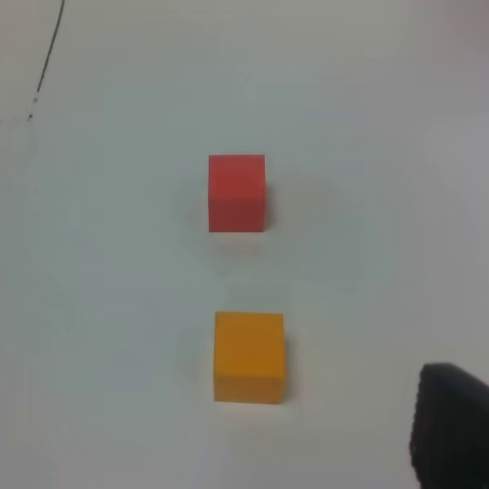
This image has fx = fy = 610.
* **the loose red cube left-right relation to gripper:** right
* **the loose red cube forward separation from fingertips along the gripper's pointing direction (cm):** 30.1
